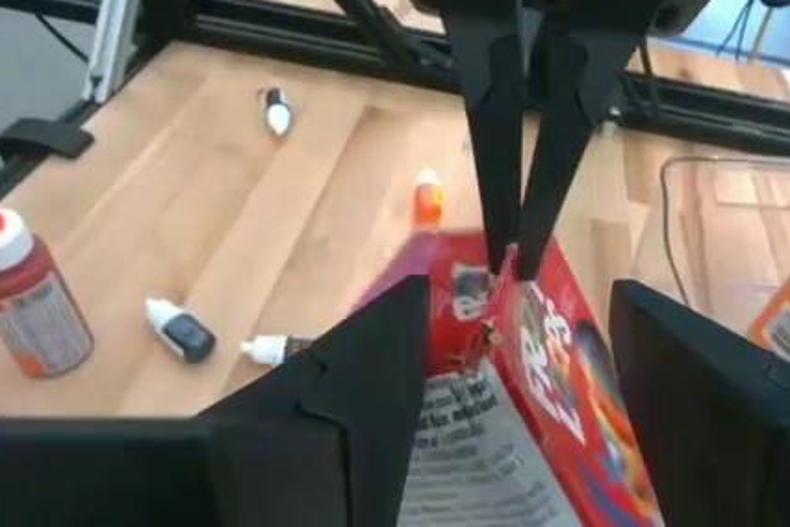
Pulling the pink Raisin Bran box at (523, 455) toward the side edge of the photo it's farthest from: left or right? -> Left.
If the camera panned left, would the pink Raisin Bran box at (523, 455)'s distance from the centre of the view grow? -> Yes.
